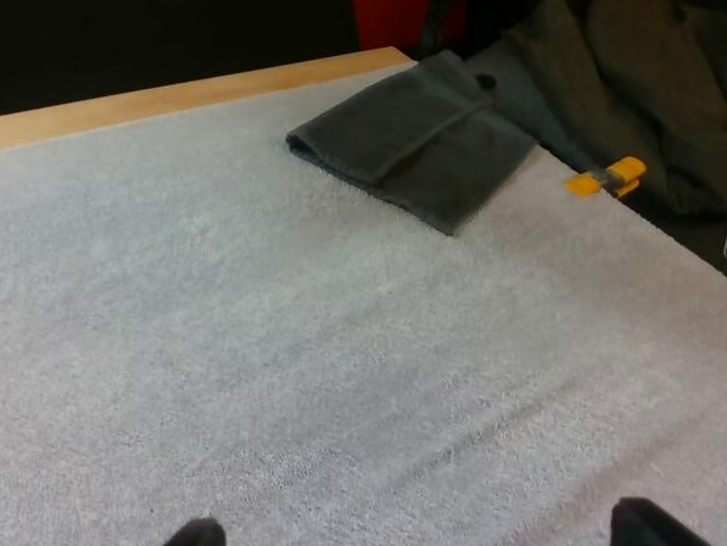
**What distance is the folded towel at pixel 415,146 from the camera at? I need it in cm. Just the number.**
66.1

**What's the camera depth reading for the surface at 307,322? I need it in cm. Just the number.**
51.0

**What is the depth value of the surface at 247,418? I need it in cm. Just the number.**
44.8

**How far would I have to move to get from the surface at 110,149 to the folded towel at pixel 415,146 in a straight line? I need it in cm. Just the number.**
25.5

